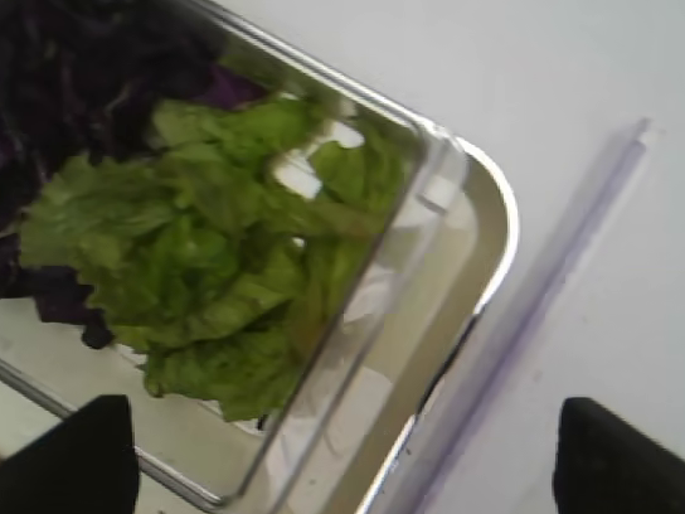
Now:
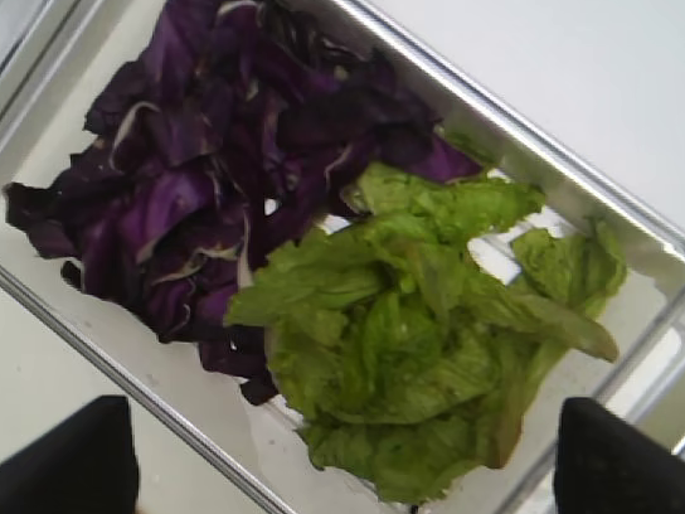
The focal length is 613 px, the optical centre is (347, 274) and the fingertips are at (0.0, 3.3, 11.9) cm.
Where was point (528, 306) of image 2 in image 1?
[319, 212]
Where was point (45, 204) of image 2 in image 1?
out of view
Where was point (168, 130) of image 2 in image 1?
out of view
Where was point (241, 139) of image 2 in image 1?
[30, 94]
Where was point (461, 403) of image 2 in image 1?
[269, 311]
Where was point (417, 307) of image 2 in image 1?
[212, 227]
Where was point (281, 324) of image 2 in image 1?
[74, 257]
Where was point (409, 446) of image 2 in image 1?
[235, 362]
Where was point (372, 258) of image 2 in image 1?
[147, 183]
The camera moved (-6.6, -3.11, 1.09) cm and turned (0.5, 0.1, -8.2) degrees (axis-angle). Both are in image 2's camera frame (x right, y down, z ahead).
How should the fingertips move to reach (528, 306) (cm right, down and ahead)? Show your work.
In image 1: (319, 212)
Lens distortion: small
Corrected for the turn = (319, 212) rotated by (-0.5, -0.1, 8.2) degrees = (327, 214)
Shift in x = 327 - 528 = -201 px
Pixels from centre = 327 - 347 = -20 px
Depth = (focal length × move right - pixels from centre × move ahead) / shift = (613 × (-6.6) - (-20) × 1.09) / (-201) = (-4045.8 - (-21.8)) / (-201) = -4024 / (-201) = 20.0 cm
Right of the camera = (x - centre x) × depth / focal length = (528 - 347) × 20.0 / 613 = 5.9 cm
Down from the camera = (y - centre y) × depth / focal length = (306 - 274) × 20.0 / 613 = 1.0 cm
From the fingertips = (right, down, depth) - fingertips = (5.9, 1.0, 20.0) - (0.0, 3.3, 11.9) = (5.9, -2.3, 8.1) cm
If I closed now, would that point be between the fingertips? no
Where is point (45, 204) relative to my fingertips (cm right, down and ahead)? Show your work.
In image 1: out of view, so can't triangulate
Estimated depth ≈ 21.5 cm
Right of the camera = (x - centre x) × depth / focal length = (45 - 347) × 21.5 / 613 = -10.6 cm
Down from the camera = (y - centre y) × depth / focal length = (204 - 274) × 21.5 / 613 = -2.5 cm
From the fingertips = (right, down, depth) - fingertips = (-10.6, -2.5, 21.5) - (0.0, 3.3, 11.9) = (-10.6, -5.8, 9.6) cm
If I closed now, would that point be between the fingertips? no
